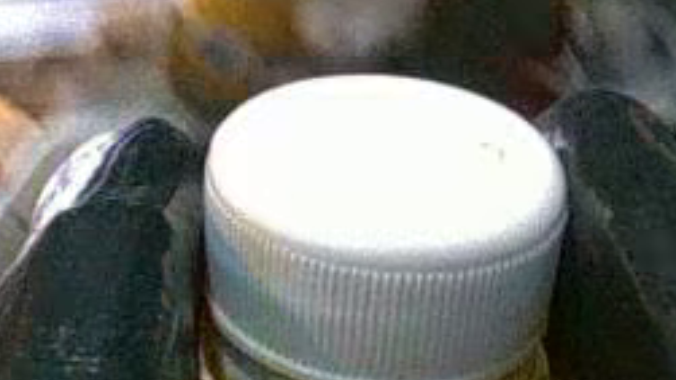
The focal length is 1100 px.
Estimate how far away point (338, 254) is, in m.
0.072
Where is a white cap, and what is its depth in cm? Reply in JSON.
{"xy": [383, 208], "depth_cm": 7.5}
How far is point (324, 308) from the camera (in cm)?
7.3
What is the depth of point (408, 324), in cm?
7.3
